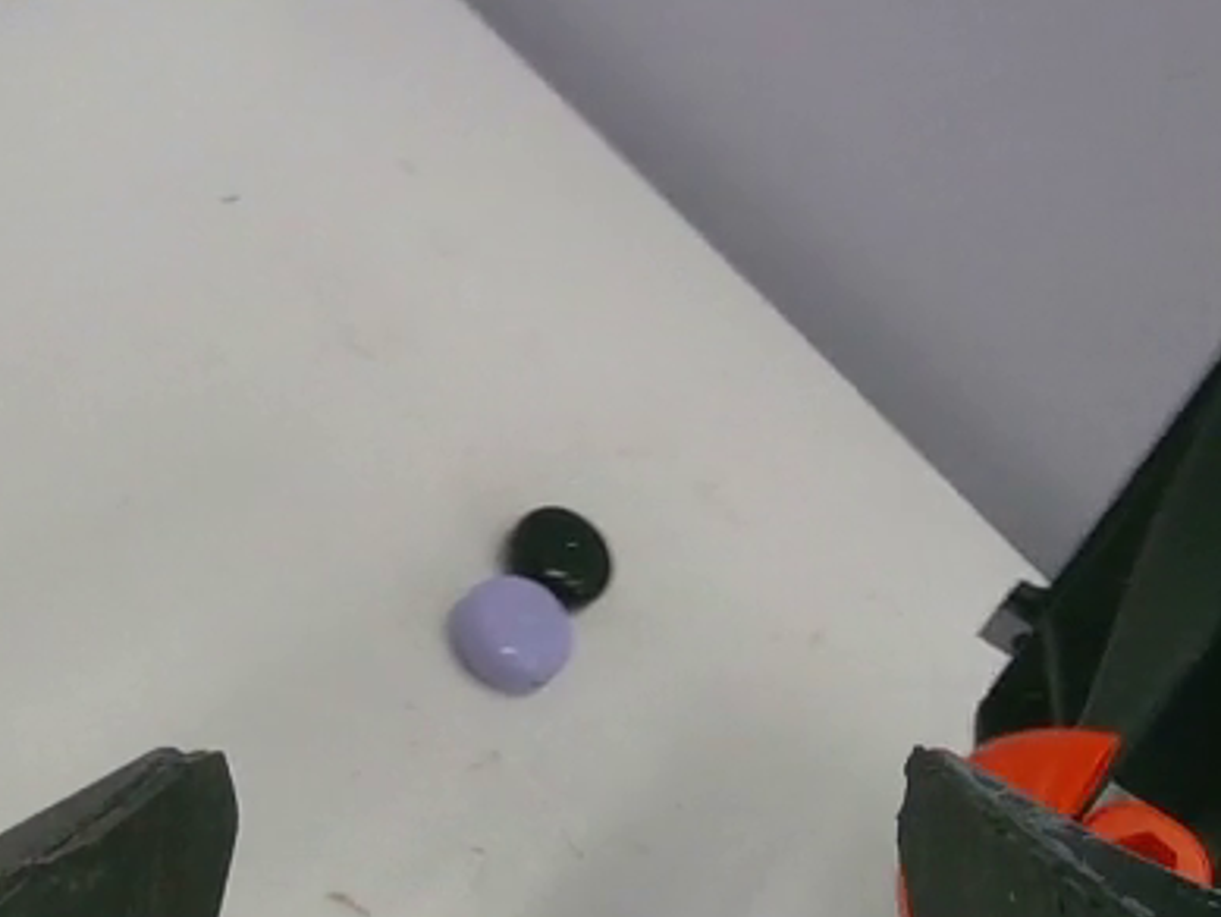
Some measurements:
The physical width of the black round case at pixel 560,551 comes out to 5 cm.
Relative to the camera, the pale purple round case at pixel 510,632 sits at a depth of 50 cm.
The estimated depth of the white table at pixel 23,331 from the camera is 48 cm.
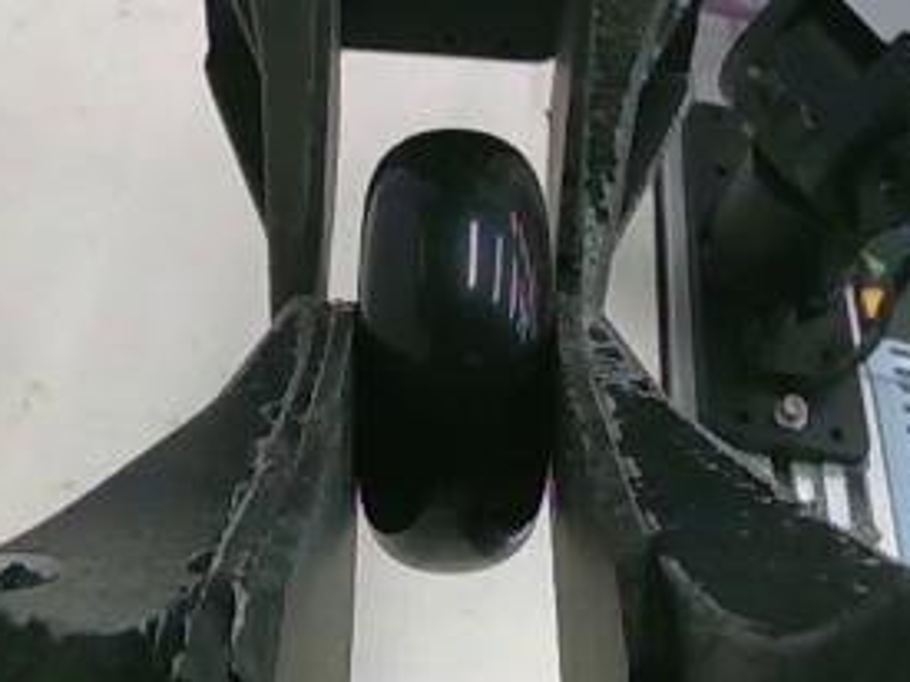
The physical width of the glossy black charging case at pixel 458,392 comes out to 2 cm.
Relative to the camera, the glossy black charging case at pixel 458,392 sits at a depth of 12 cm.
